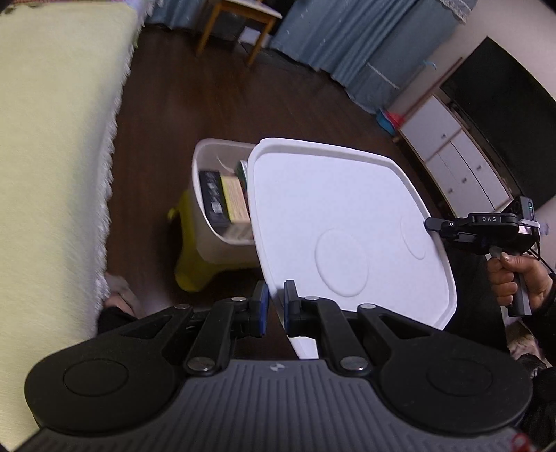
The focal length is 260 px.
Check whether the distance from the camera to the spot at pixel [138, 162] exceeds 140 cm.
No
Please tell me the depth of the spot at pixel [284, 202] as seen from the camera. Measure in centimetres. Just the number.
20.5
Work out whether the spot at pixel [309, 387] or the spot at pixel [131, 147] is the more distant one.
spot at pixel [131, 147]
